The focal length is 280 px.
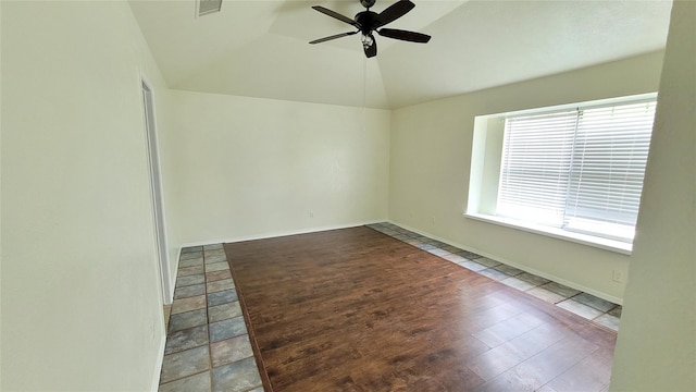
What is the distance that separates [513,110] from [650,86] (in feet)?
4.21

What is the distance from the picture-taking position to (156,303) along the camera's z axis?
1.96 metres

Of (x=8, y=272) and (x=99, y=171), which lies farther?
(x=99, y=171)

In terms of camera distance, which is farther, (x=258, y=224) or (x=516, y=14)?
(x=258, y=224)

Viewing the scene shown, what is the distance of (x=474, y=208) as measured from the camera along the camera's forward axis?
448 cm

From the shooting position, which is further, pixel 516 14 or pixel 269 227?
pixel 269 227

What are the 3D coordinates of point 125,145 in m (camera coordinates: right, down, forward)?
(-1.17, -0.27, 1.46)

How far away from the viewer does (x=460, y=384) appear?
185 cm

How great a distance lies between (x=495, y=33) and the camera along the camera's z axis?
2.94 m

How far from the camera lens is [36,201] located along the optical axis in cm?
65

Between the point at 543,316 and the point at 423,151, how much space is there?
322 centimetres

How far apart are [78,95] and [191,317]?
223 cm

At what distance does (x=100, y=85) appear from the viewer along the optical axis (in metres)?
1.15

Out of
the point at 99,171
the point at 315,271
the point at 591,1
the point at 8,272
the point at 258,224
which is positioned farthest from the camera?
the point at 258,224

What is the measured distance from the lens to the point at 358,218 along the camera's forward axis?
235 inches

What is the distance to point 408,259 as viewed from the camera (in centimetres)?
402

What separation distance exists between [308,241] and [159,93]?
299 centimetres

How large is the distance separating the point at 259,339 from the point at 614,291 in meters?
3.57

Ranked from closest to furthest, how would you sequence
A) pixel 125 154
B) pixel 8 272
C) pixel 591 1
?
1. pixel 8 272
2. pixel 125 154
3. pixel 591 1

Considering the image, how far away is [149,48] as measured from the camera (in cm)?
247

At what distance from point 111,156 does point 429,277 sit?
10.7 ft

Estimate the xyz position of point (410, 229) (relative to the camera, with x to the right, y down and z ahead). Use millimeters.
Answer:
(1270, 673, 5602)

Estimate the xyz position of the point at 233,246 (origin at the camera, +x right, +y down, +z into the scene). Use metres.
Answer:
(-1.87, 0.83, 4.51)
